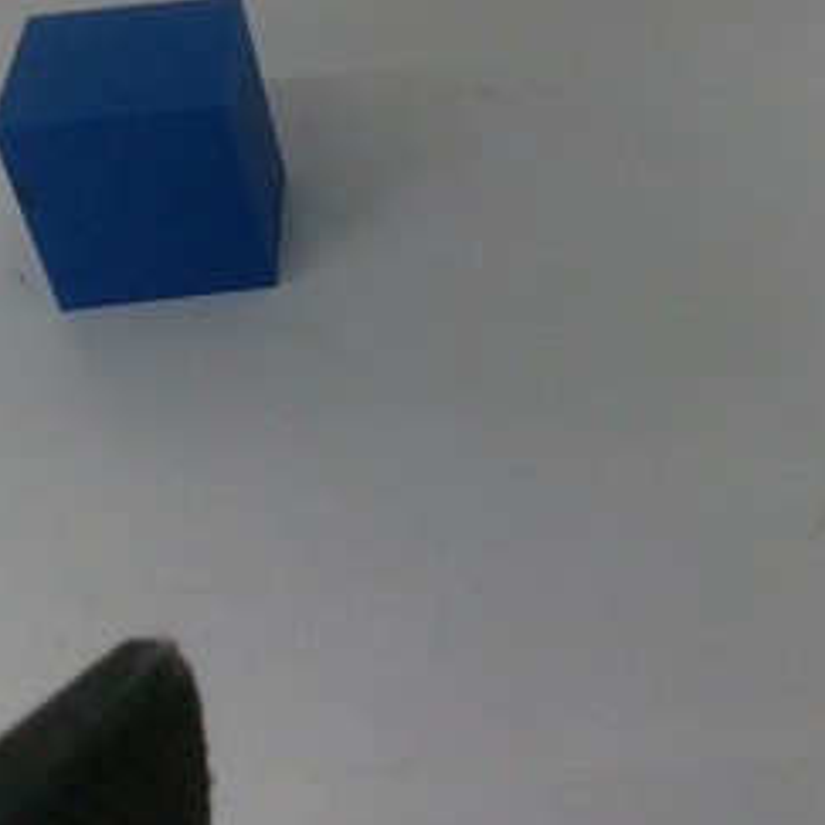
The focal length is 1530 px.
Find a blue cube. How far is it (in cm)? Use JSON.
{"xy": [140, 147], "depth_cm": 34.2}
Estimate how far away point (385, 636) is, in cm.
28.8
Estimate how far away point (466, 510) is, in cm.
31.1
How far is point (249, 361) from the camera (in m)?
0.352
